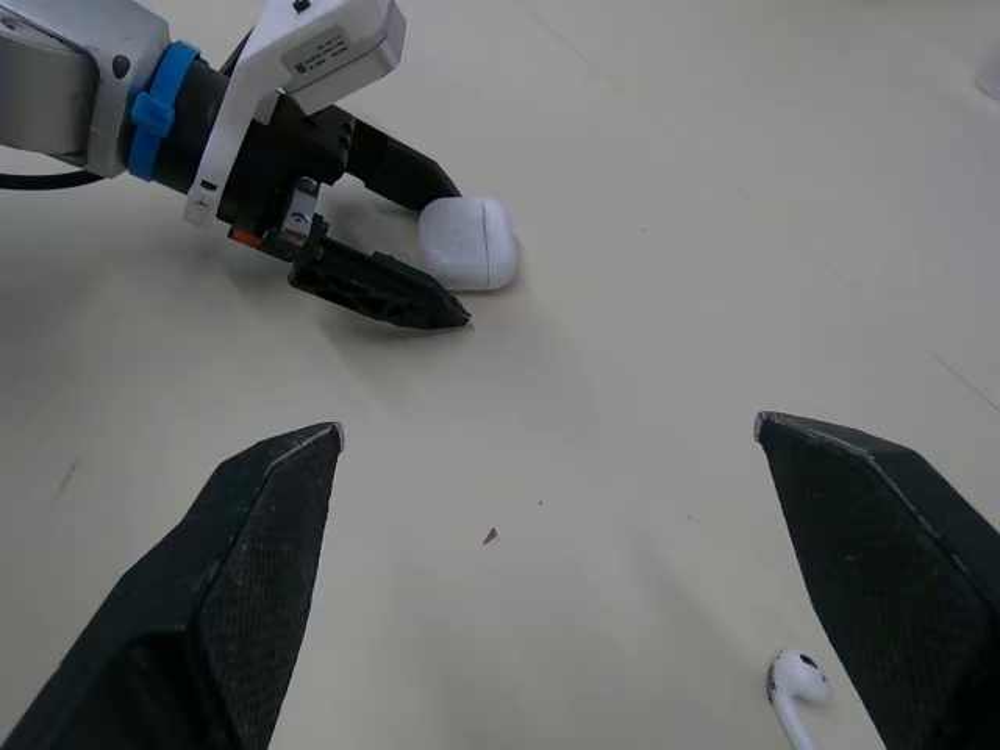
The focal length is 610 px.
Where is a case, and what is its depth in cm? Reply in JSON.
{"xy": [466, 244], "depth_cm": 27.9}
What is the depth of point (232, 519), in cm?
6.7
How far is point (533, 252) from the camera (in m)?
0.301
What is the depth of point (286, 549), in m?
0.077
